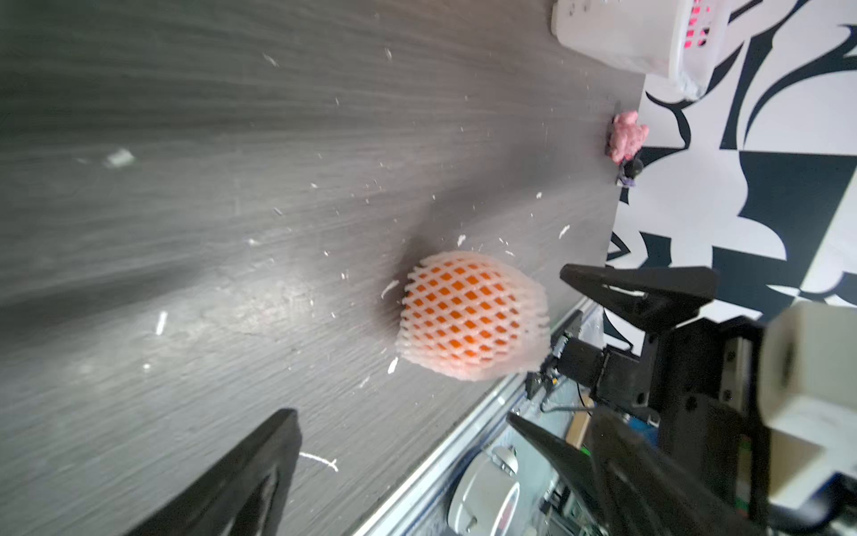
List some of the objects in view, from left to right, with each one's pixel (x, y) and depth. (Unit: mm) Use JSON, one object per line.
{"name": "orange in foam net", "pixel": [467, 316], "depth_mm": 175}
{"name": "pink toy", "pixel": [627, 138], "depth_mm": 445}
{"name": "white plastic basket", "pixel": [680, 42], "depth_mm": 186}

